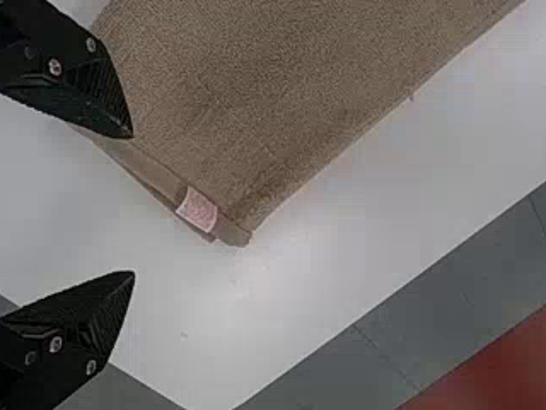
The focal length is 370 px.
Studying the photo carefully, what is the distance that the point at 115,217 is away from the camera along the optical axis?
0.879 ft

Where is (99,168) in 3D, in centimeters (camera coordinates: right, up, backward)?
(-11.9, 2.5, -25.1)

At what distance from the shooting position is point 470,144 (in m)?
0.300

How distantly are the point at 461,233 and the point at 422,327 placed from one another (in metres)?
1.447

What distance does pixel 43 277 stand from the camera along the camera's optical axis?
276mm

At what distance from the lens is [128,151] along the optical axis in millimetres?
245

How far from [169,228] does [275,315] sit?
12.7 centimetres

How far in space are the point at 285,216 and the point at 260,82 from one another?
10.4cm

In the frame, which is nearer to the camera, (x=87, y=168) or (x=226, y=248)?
(x=87, y=168)

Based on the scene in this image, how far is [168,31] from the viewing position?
224mm

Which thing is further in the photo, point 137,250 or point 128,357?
point 128,357

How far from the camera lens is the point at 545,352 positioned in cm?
188.8

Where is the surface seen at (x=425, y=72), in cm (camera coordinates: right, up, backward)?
(10.9, 9.5, -26.5)

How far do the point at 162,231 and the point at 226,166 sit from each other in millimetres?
70

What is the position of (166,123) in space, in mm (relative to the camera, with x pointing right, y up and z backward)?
(-71, 54, -245)

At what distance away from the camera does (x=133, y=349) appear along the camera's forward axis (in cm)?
32.0

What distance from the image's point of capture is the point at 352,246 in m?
0.320

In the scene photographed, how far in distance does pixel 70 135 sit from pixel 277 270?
0.186m

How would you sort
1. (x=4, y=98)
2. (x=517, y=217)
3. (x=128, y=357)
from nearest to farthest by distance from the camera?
(x=4, y=98) < (x=128, y=357) < (x=517, y=217)

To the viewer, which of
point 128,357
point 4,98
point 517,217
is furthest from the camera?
point 517,217

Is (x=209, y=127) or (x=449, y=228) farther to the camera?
(x=449, y=228)

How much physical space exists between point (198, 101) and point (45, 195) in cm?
12.5

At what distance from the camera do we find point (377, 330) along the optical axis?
61.46 inches
